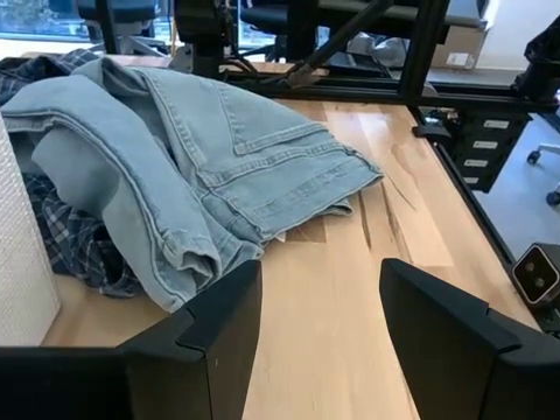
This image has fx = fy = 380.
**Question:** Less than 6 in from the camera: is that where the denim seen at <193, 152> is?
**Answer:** no

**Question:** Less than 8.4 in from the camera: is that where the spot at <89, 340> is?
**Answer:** no

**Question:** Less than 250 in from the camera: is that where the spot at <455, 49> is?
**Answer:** yes

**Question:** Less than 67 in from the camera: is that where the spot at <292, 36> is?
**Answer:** yes

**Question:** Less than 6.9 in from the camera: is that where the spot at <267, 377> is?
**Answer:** no

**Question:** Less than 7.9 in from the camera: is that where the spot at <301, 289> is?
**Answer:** no

